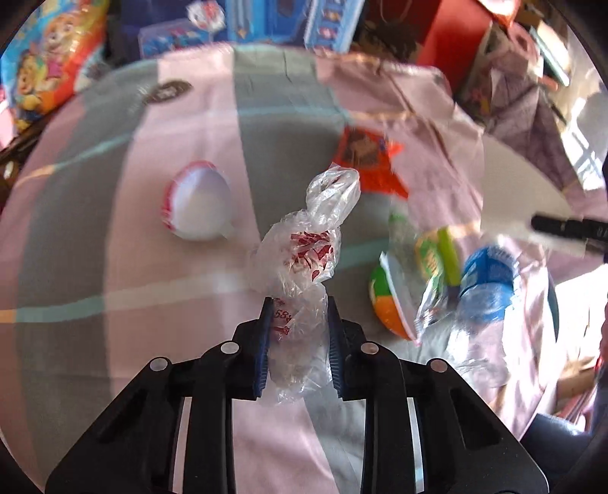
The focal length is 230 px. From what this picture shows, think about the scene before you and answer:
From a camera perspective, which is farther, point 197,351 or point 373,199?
point 373,199

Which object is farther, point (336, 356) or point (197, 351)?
point (197, 351)

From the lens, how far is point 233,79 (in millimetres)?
298

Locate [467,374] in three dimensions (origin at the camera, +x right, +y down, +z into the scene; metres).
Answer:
(0.157, 0.117, 0.148)

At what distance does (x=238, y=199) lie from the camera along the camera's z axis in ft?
0.617

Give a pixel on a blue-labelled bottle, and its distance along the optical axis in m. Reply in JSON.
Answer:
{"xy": [490, 281], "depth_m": 0.140}

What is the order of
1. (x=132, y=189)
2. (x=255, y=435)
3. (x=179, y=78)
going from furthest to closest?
(x=179, y=78)
(x=132, y=189)
(x=255, y=435)

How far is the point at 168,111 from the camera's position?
240 millimetres

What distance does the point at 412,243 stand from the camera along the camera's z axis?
149 mm

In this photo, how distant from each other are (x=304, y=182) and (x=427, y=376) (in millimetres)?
184

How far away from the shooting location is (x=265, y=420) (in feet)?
0.380

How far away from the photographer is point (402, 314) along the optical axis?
128 mm

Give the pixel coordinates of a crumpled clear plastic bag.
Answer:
(308,251)

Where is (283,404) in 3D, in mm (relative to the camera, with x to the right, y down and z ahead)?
(-9, 99, 123)

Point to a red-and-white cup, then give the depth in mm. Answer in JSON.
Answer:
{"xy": [198, 201], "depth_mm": 160}

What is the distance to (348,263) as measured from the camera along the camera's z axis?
7.02 inches

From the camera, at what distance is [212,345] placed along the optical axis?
133 mm

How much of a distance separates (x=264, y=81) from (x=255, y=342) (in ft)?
1.233

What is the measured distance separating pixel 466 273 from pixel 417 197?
0.336ft

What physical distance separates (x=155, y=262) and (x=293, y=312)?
0.116m
